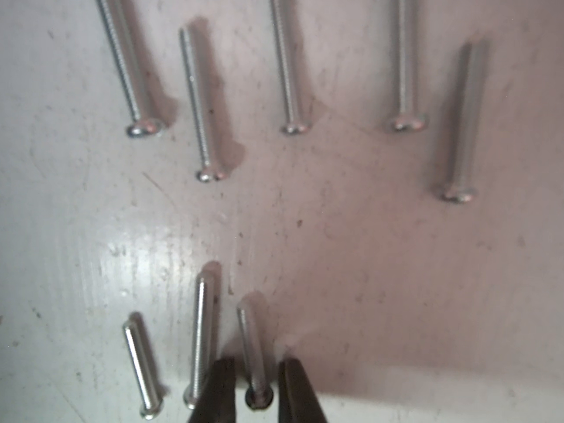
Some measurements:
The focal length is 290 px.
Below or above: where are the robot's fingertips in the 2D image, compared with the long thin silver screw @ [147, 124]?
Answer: The robot's fingertips appear below the long thin silver screw @ [147, 124] in the 2D image.
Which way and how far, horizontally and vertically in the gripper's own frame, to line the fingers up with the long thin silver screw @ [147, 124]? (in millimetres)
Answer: It's 30 millimetres to the left and 73 millimetres up.
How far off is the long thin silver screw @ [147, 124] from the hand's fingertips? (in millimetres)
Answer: That's about 80 millimetres.
